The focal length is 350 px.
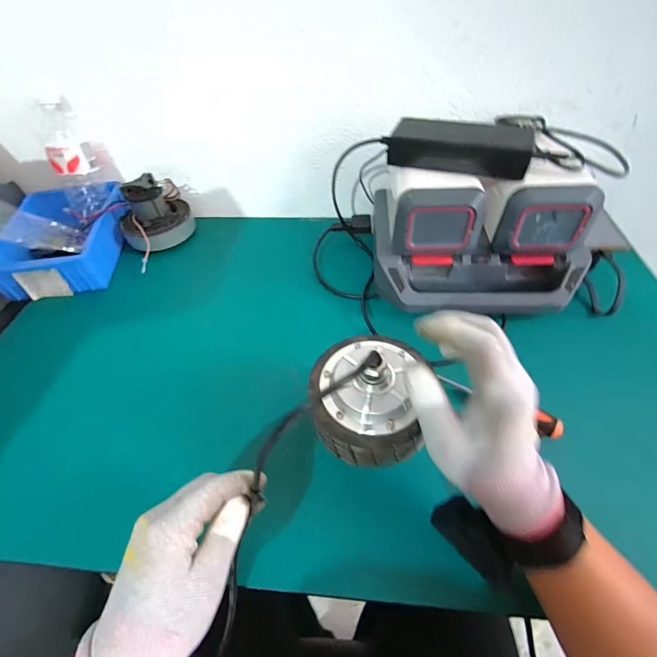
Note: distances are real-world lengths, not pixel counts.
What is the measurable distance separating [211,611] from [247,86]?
66.3cm

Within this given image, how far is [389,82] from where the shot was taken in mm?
520

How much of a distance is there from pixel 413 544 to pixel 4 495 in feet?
1.511

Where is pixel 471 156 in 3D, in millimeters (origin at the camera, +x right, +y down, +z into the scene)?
(178, -214, 434)

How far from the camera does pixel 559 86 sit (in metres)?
0.518

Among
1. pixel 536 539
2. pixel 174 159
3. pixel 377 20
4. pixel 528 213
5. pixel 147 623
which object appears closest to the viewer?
pixel 147 623

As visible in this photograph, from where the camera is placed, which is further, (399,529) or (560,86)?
(560,86)

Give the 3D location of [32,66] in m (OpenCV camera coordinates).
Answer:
(-0.466, -0.412, 0.550)

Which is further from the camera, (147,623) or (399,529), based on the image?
(399,529)

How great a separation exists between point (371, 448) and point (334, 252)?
382 millimetres

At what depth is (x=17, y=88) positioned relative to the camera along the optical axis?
0.574m

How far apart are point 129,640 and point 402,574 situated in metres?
0.230

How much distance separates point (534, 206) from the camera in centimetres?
41.9

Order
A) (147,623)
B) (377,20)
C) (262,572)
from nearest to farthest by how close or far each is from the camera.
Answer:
(147,623) < (262,572) < (377,20)

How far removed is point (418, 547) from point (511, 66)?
2.105 feet

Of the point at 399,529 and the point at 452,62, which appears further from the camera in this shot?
the point at 452,62

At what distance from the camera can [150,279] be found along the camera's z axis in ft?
2.043

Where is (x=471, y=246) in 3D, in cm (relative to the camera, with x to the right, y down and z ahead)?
(19.4, -11.1, 47.4)

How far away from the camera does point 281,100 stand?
22.25 inches

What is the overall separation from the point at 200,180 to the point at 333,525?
0.633m

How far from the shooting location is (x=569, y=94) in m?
0.522

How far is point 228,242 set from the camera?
0.688 metres

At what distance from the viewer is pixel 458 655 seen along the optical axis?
501 mm
